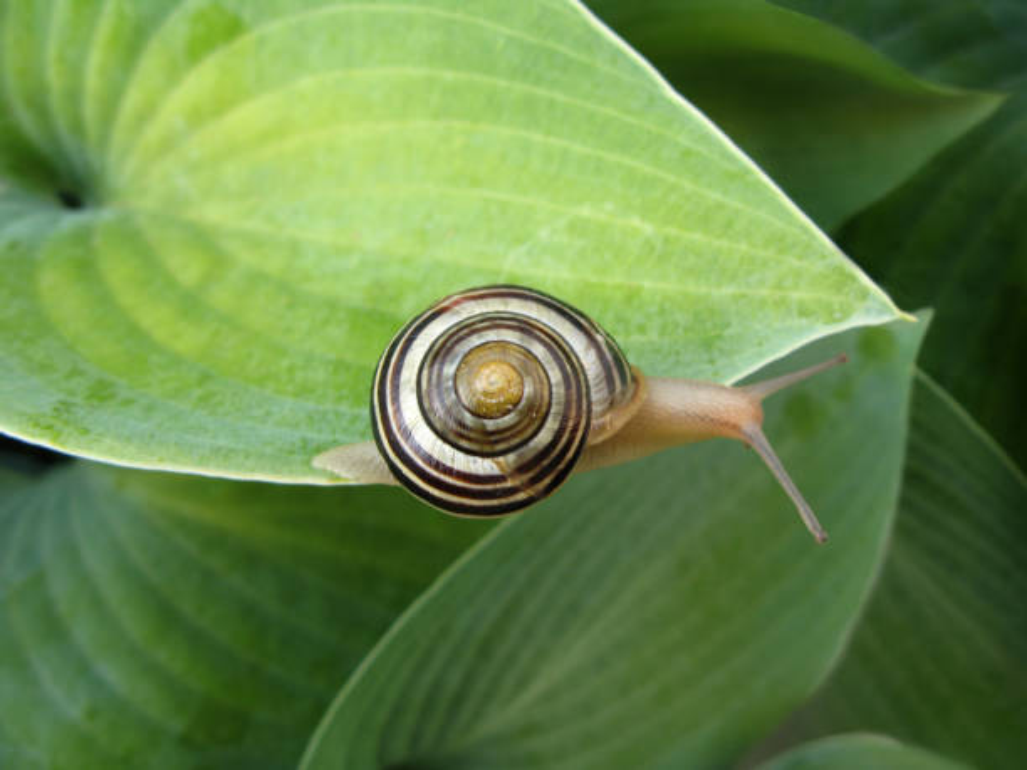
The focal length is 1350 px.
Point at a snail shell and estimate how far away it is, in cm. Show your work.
Position in the image: (495, 400)
Opposite edges: (378, 443), (620, 353)
Size in pixels = √((620 - 378)² + (443 - 353)²) = 258 px
Actual size ≈ 2.1 cm
Distance from the camera = focal length · actual size / size in pixels = 1350 · 2.1 / 258 = 11.0 cm
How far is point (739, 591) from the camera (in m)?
0.131
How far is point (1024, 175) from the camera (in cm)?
14.3
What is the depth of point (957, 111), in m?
0.133
